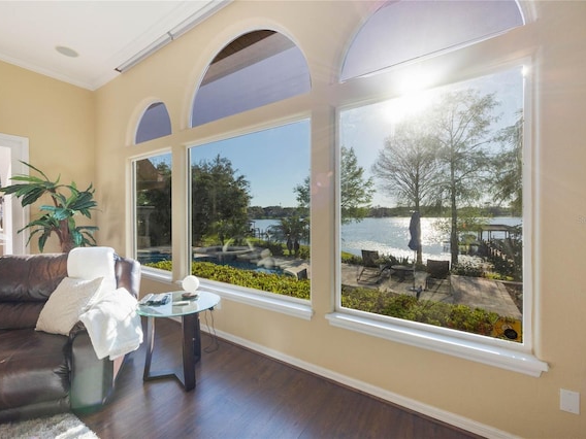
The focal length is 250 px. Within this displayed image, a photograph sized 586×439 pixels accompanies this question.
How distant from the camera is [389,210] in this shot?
2018 millimetres

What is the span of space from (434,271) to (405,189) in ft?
2.07

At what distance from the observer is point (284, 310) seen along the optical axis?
2.29 metres

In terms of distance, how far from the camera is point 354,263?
7.05 ft

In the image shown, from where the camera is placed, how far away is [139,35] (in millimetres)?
3107

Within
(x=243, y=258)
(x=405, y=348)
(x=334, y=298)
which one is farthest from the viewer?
(x=243, y=258)

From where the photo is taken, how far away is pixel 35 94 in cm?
372

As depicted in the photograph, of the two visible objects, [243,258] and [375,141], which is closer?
[375,141]

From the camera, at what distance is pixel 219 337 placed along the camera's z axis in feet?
8.92

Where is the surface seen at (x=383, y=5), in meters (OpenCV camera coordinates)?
(0.68, -1.62, 1.96)

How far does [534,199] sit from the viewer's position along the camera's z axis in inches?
59.4

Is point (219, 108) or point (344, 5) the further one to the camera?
point (219, 108)

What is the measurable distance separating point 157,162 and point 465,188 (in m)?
3.68

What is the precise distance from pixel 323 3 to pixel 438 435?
10.5 ft

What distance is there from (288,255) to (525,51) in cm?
217

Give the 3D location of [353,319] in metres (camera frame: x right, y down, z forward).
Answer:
(0.46, 0.79, 2.00)

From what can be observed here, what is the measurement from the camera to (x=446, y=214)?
1.81m

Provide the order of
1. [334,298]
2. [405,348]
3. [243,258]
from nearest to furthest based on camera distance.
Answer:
[405,348] → [334,298] → [243,258]

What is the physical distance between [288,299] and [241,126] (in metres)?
1.80

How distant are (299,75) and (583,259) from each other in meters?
2.31

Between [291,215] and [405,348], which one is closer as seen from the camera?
[405,348]

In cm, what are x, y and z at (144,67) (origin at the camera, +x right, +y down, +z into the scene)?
(-211, -216, 353)

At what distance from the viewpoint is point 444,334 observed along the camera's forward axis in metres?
1.78
